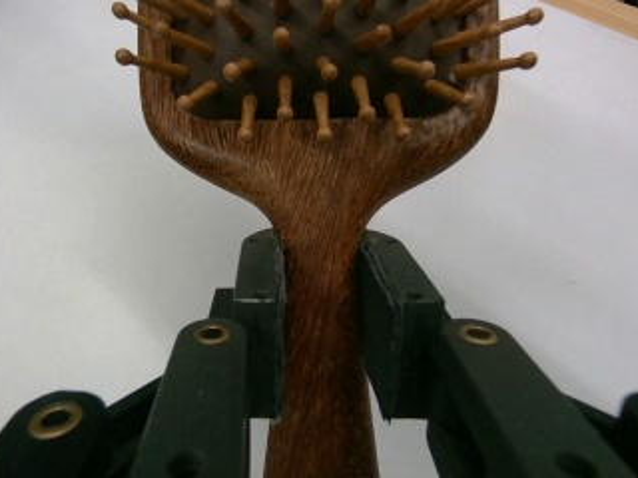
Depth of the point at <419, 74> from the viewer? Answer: 3.3 inches.
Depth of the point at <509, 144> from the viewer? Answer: 9.9 inches.
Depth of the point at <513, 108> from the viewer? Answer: 10.7 inches.
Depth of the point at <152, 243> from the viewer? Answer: 7.6 inches.
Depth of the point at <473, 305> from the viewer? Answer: 7.5 inches.
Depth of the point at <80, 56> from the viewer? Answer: 10.5 inches.
